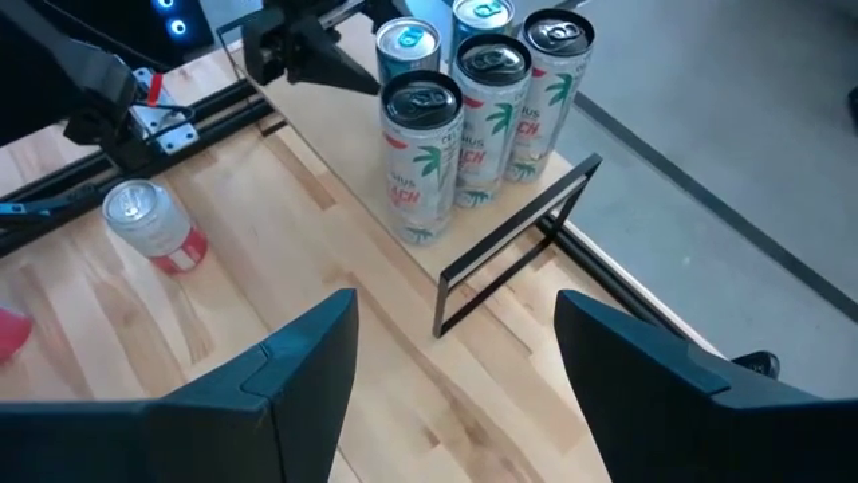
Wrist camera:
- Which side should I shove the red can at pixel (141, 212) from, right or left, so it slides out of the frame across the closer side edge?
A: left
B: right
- B: right
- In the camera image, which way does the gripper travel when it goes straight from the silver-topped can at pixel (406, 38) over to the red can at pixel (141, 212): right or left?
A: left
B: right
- A: left
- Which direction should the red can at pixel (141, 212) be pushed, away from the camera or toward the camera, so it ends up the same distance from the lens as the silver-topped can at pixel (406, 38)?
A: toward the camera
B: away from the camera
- A: toward the camera
